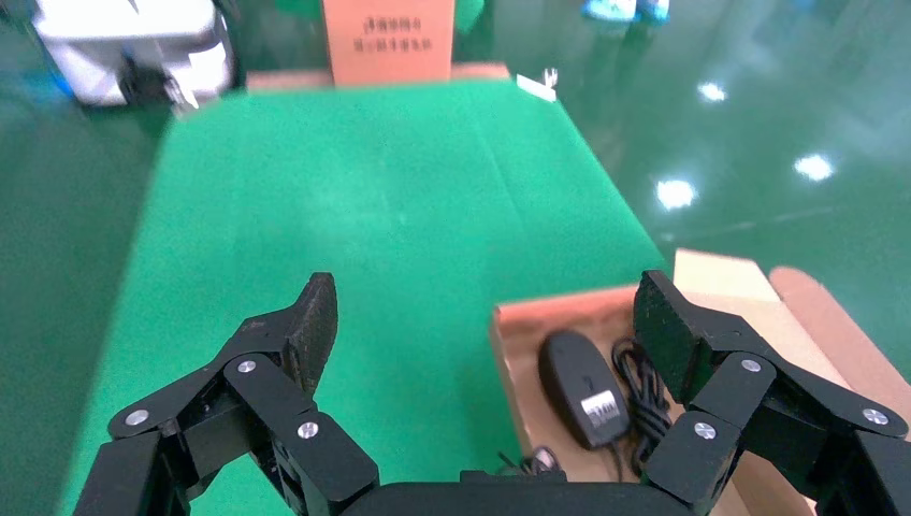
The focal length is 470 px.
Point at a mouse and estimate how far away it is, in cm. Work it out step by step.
Position in the image: (579, 388)
Edge pixels: (550, 333), (613, 444)
Span in the image = √((613 - 550)² + (444 - 333)²) = 128 px
Real span ≈ 10.3 cm
Depth = focal length × real span / span in the image = 470 × 10.3 / 128 = 37.8 cm
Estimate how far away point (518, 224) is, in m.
0.589
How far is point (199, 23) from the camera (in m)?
1.708
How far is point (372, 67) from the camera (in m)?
1.565
